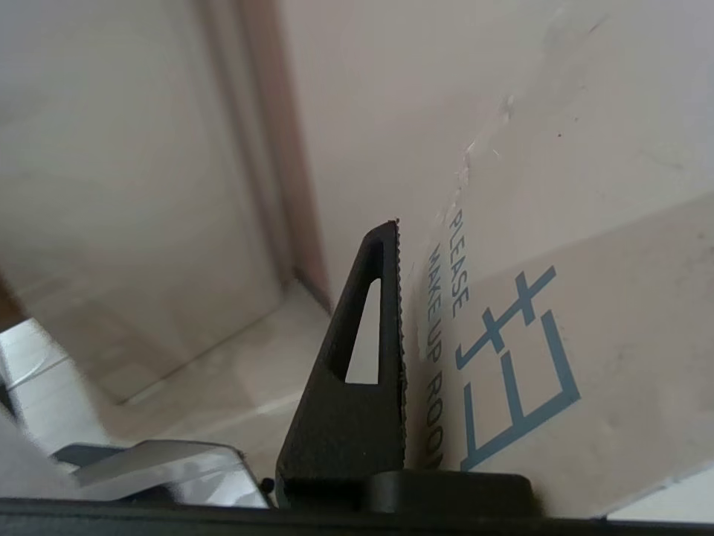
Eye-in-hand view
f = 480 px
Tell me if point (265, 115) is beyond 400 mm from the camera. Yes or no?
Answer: yes
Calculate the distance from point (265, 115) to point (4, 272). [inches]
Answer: Straight line: 18.8 in.
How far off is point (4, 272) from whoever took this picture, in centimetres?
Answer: 73.7 cm, roughly.
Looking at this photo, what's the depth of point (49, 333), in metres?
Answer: Depth: 0.846 m.
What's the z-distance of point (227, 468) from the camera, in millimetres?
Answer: Approximately 709 mm.
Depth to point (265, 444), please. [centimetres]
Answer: Roughly 96.4 cm from the viewpoint.
